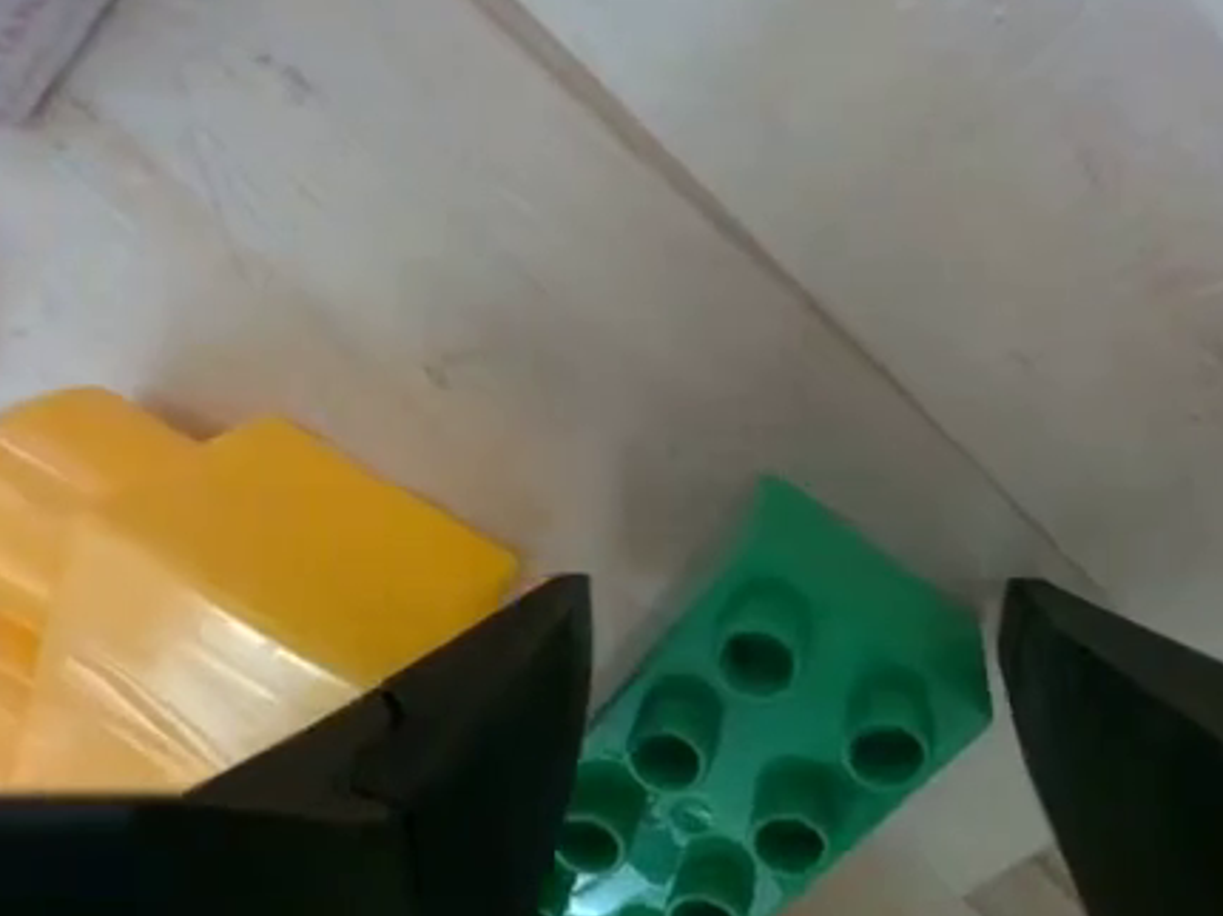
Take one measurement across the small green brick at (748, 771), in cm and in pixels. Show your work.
Actual span ≈ 2.9 cm
Endpoints: (625, 683), (851, 846)
Span in pixels = √((851 - 625)² + (846 - 683)²) = 279 px
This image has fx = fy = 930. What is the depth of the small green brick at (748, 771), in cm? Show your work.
Distance from the camera = focal length · actual span / span in pixels = 930 · 2.9 / 279 = 9.7 cm
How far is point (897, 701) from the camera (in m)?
0.092
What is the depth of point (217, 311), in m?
0.108
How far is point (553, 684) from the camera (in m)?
0.088
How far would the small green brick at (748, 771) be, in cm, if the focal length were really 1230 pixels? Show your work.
Distance from the camera = focal length · actual span / span in pixels = 1230 · 2.9 / 279 = 12.8 cm
